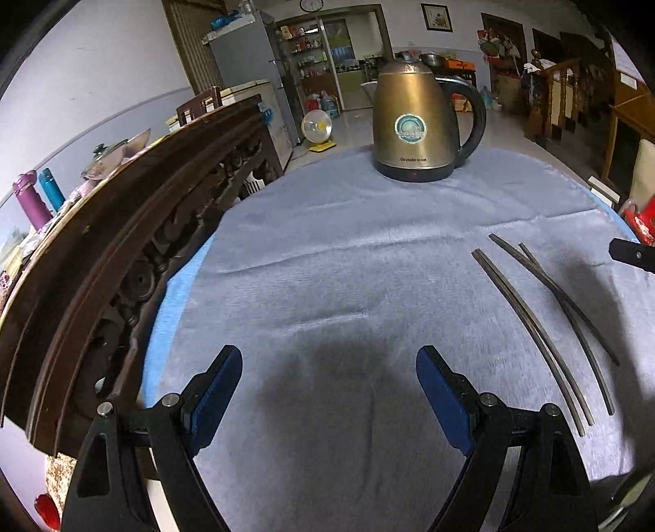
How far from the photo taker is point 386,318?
241 mm

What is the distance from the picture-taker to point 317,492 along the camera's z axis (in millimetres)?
145

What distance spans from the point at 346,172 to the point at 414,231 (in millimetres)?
233

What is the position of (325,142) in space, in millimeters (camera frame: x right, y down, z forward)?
(-16, -1434, 2325)

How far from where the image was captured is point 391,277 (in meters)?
0.273

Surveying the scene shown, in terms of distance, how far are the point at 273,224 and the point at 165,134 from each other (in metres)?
1.770

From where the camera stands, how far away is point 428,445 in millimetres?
154

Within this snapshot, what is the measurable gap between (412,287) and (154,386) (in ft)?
1.063

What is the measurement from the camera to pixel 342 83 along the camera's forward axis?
3.507 m

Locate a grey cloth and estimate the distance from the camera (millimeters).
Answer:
(348, 254), 313 millimeters

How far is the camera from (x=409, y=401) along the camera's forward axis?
0.183 m

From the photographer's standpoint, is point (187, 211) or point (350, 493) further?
point (187, 211)

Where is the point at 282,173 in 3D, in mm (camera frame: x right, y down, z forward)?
(-167, -400, 863)

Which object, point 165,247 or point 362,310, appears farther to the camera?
point 165,247

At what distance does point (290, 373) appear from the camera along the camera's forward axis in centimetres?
22.5

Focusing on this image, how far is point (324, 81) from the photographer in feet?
10.721

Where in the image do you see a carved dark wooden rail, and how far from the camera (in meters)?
[123,254], 0.256 meters

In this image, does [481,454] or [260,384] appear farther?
[260,384]

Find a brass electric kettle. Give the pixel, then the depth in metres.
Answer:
(418,127), 0.330 metres

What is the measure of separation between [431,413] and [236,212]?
46.5 centimetres
